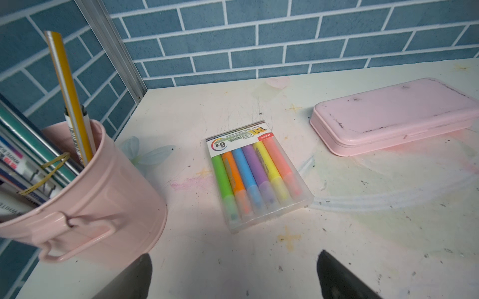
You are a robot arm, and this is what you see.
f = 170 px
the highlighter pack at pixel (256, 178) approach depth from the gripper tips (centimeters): 11.7
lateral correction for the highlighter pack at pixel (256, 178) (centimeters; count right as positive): 2.8
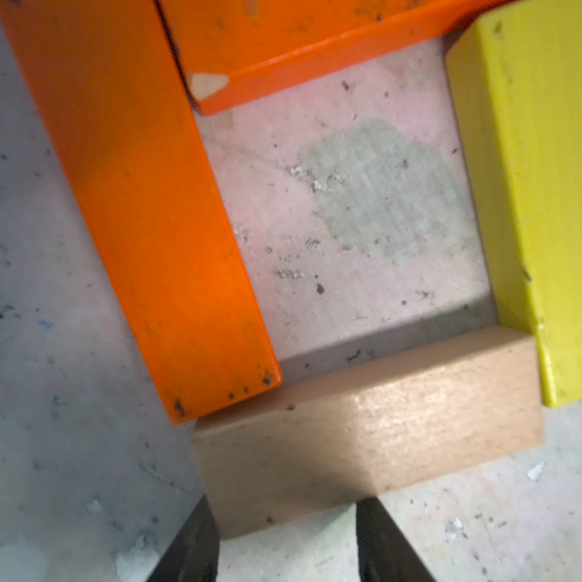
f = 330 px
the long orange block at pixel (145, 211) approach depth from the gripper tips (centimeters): 0.6
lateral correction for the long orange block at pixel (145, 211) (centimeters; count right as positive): -2.9
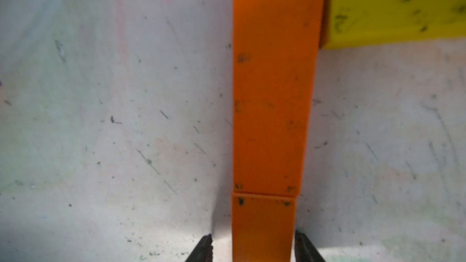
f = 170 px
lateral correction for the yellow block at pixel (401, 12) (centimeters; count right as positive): 4.6
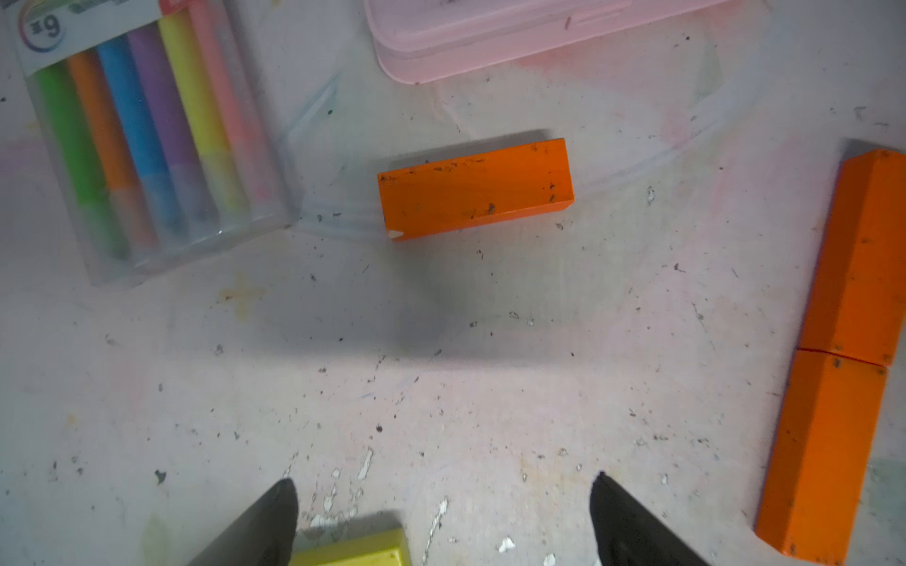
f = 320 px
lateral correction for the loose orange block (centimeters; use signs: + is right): 1.5
